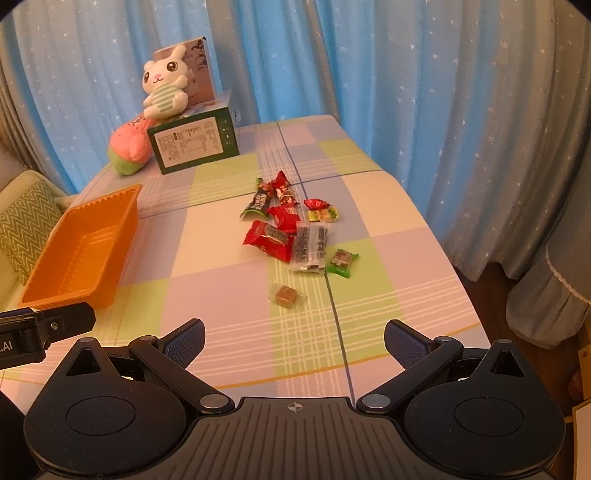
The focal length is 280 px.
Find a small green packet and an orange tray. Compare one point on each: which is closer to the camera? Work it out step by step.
Small green packet: pixel (339, 265), depth ≈ 34.6 cm
Orange tray: pixel (81, 262), depth ≈ 42.7 cm
Compare the depths: 34.6 < 42.7
Answer: small green packet
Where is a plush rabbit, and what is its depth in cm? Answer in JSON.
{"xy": [165, 77], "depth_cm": 49.3}
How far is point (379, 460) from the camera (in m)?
0.04
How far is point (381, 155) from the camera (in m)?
0.93
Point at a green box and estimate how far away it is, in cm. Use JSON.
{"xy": [195, 137], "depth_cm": 57.2}
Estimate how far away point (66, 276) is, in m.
0.40
